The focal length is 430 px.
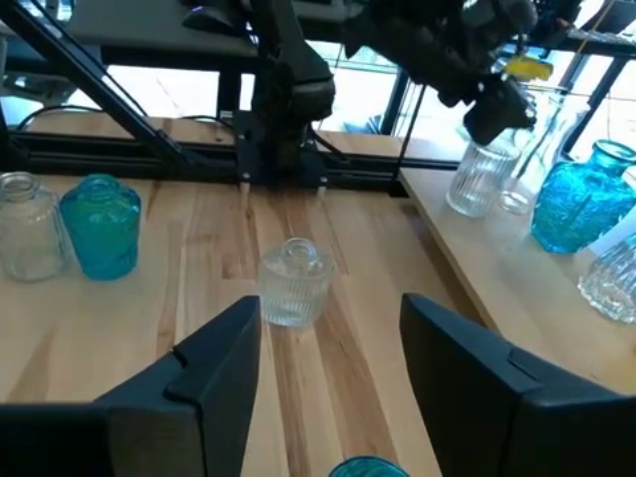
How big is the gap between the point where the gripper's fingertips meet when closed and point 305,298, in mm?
297

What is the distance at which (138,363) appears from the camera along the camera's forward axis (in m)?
0.354

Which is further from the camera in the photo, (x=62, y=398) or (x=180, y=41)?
(x=180, y=41)

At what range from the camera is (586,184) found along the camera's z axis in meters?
0.473

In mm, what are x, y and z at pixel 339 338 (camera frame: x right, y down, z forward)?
(21, 98, 421)

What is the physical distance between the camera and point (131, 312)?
0.393 metres

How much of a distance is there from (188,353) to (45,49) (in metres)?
0.499

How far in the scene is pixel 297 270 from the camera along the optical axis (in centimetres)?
38.5

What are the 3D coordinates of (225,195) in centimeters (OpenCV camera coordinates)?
(-12.3, -5.7, 56.4)

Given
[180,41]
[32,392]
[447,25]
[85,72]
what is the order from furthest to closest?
[180,41] > [85,72] > [447,25] > [32,392]

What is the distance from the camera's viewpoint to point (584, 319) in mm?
443

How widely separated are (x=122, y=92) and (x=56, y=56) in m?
0.088

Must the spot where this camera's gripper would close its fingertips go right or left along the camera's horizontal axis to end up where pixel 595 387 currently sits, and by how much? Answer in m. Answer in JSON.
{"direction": "right", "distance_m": 0.035}

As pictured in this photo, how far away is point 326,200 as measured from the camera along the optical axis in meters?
0.603

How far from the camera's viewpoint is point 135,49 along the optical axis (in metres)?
0.795

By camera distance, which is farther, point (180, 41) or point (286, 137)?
point (180, 41)

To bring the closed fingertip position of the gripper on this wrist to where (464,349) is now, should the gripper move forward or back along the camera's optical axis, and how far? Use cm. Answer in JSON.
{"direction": "back", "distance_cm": 3.5}

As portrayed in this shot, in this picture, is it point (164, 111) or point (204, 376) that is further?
point (164, 111)

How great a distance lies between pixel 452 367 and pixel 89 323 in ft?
1.241

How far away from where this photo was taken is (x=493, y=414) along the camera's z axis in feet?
0.218

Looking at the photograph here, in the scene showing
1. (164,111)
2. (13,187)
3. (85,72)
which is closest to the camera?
(13,187)

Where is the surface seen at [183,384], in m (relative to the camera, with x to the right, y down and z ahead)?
(-0.019, 0.021, 0.060)

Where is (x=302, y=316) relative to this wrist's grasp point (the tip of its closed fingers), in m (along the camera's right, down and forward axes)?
(-0.019, 0.057, 0.308)

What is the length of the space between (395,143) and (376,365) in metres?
0.450

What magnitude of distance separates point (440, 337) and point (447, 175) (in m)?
0.585

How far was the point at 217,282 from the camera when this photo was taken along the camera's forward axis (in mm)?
443

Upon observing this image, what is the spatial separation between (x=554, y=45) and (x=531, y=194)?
80.19 inches
